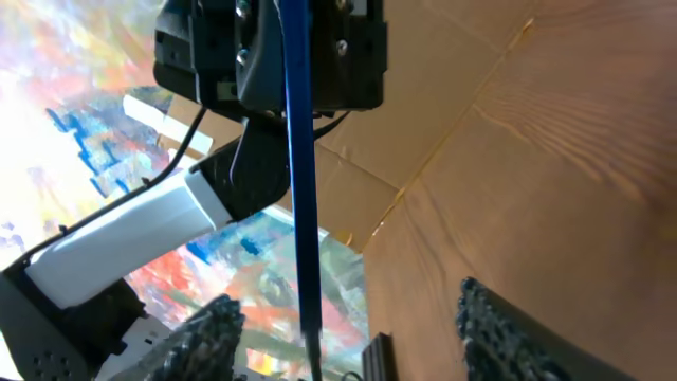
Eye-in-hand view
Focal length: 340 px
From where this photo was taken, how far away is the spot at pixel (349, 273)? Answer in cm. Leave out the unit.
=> 100.3
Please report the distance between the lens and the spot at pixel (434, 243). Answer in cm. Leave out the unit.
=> 61.7
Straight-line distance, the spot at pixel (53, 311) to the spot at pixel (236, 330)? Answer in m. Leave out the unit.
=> 0.285
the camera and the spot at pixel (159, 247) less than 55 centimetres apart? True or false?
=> true
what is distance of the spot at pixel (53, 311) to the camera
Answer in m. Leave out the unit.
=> 0.284
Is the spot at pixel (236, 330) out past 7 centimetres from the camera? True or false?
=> true
